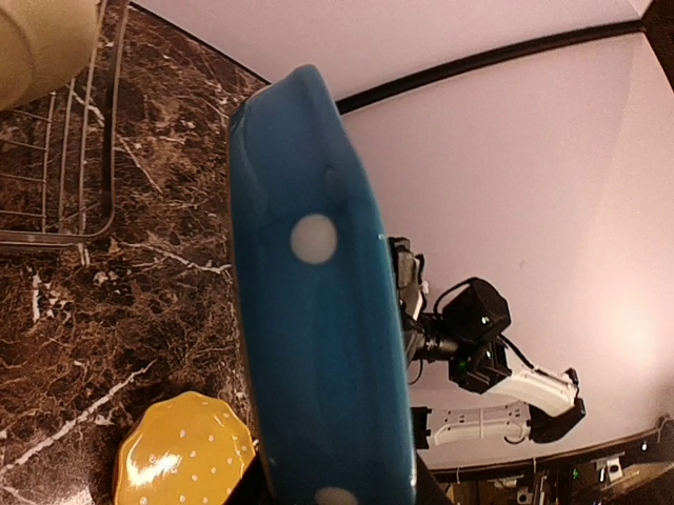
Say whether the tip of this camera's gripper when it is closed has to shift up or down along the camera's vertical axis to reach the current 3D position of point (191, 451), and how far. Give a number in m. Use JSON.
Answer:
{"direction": "down", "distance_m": 0.148}

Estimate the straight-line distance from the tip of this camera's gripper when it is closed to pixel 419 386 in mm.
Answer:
819

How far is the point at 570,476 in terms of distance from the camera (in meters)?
0.662

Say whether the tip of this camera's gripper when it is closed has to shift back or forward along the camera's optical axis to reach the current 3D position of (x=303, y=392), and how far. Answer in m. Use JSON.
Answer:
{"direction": "back", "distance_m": 0.038}

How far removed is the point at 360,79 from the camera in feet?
2.637

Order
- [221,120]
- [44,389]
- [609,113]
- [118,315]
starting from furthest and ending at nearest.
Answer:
[609,113]
[221,120]
[118,315]
[44,389]

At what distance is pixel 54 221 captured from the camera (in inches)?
9.99

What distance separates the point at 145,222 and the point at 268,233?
0.349 m

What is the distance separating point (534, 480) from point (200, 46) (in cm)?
125.4

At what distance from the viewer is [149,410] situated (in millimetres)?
274

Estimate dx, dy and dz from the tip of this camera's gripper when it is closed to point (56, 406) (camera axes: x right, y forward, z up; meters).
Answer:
(-0.221, 0.123, -0.069)

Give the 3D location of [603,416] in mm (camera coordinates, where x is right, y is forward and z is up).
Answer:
(672, 638, -396)

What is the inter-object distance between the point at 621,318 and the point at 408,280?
659 mm

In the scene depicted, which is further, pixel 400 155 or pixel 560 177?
pixel 400 155

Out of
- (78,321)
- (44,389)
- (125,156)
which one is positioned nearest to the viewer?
(44,389)

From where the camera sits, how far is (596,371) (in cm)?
65.6

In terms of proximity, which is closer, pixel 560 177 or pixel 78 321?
pixel 78 321

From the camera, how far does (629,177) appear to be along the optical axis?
0.624m

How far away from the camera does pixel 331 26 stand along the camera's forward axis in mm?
581

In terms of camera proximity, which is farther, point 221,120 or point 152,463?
point 221,120

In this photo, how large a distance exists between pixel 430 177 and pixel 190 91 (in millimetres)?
582

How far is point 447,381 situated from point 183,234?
2.272 feet

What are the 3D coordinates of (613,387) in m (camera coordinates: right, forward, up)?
(0.682, 0.633, -0.320)

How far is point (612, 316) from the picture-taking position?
25.43 inches

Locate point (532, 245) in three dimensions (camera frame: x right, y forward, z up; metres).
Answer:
(0.464, 0.732, 0.018)

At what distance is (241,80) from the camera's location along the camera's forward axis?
1.937 ft

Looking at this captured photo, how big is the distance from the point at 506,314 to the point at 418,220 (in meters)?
0.478
